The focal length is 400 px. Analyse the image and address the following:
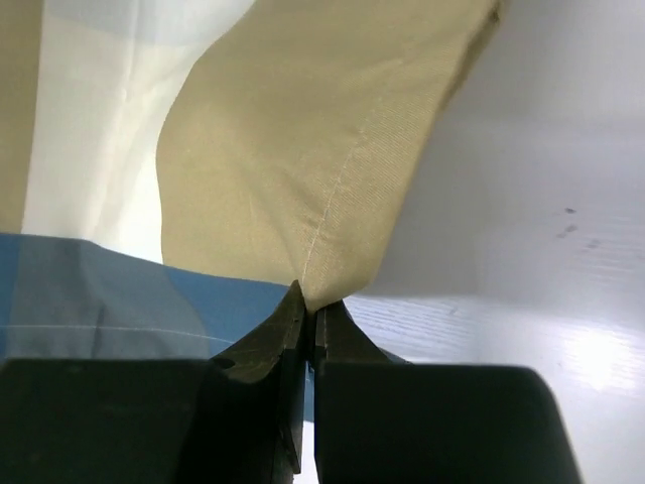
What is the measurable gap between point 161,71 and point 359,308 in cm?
22.9

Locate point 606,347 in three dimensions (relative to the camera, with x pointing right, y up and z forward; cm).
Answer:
(15.3, -6.0, 21.8)

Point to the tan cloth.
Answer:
[301, 151]

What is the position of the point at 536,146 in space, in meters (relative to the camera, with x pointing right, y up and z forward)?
(0.108, 0.049, 0.207)

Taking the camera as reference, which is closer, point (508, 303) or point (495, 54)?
point (495, 54)

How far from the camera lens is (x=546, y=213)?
21.3 centimetres

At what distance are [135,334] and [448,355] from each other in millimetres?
279

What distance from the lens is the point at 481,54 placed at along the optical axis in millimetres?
204

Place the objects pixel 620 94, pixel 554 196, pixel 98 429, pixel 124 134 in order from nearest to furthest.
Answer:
pixel 98 429 → pixel 620 94 → pixel 554 196 → pixel 124 134

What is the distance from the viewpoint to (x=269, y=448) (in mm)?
62

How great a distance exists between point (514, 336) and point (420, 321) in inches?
2.25

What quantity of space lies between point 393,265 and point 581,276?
0.106 metres

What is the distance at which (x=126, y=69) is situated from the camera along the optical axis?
0.314m

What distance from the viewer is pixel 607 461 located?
9.21 inches

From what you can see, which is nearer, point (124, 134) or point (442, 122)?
point (442, 122)

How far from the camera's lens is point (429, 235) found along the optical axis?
243 mm

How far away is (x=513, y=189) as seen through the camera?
0.711 ft

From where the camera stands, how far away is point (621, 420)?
0.225m
